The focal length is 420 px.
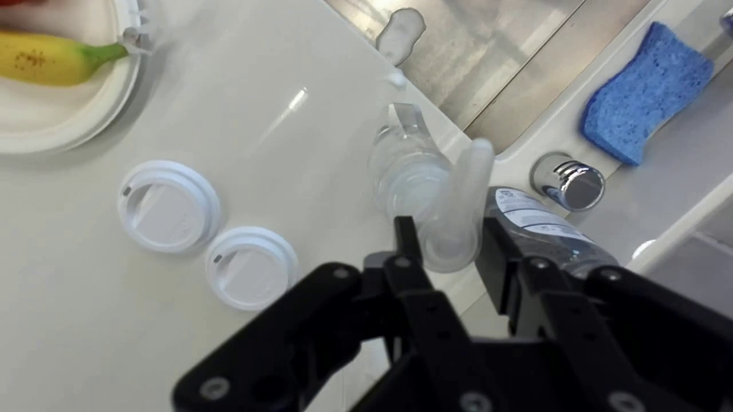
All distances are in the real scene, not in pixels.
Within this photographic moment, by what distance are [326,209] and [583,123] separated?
0.25 metres

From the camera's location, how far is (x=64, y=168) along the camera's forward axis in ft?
1.24

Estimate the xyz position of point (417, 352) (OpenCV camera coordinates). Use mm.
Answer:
(10, 30, 86)

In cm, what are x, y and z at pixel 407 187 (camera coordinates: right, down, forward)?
(1.9, -1.0, 21.2)

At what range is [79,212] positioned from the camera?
392 millimetres

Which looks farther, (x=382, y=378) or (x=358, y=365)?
(x=358, y=365)

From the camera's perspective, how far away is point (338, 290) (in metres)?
0.11

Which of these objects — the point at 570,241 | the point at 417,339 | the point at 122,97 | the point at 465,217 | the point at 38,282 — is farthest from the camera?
the point at 38,282

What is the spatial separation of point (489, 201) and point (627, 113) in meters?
0.14

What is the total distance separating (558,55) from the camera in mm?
516

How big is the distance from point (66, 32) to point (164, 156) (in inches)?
4.64

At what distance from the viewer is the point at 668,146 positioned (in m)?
0.38

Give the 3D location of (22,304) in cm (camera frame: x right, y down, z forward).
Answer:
(-34.8, 9.7, 42.2)

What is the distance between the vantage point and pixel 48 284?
416mm

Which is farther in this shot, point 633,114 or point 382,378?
point 633,114

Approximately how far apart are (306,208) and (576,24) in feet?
1.31

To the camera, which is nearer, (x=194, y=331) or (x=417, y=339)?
(x=417, y=339)

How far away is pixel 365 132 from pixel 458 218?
0.23 meters

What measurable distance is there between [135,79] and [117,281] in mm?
204

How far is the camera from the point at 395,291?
0.373 feet

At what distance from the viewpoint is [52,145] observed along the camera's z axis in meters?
0.35

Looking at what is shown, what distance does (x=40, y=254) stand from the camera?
0.40 metres

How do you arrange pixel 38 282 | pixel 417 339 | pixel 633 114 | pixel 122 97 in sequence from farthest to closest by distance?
pixel 38 282 → pixel 633 114 → pixel 122 97 → pixel 417 339
